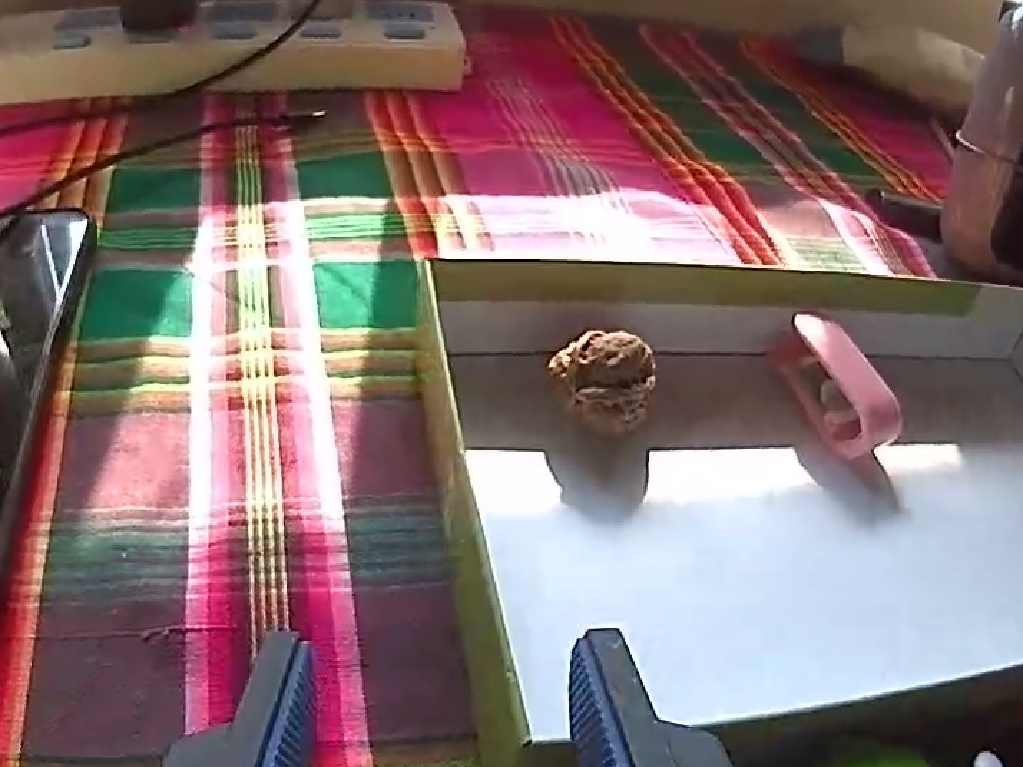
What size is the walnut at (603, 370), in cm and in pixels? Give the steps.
Physical size ~ 3.0 cm
Endpoints: (580, 335), (640, 424)
Apparent size = sqrt((640 - 580)**2 + (424 - 335)**2) = 107 px
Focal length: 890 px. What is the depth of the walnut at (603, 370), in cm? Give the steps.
Depth = focal length * physical size / apparent size = 890 * 3.0 / 107 = 25.0 cm
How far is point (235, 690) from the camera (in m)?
0.18
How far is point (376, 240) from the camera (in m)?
0.31
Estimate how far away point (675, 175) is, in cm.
37.5
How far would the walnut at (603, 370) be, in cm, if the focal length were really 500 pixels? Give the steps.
Depth = focal length * physical size / apparent size = 500 * 3.0 / 107 = 14.0 cm
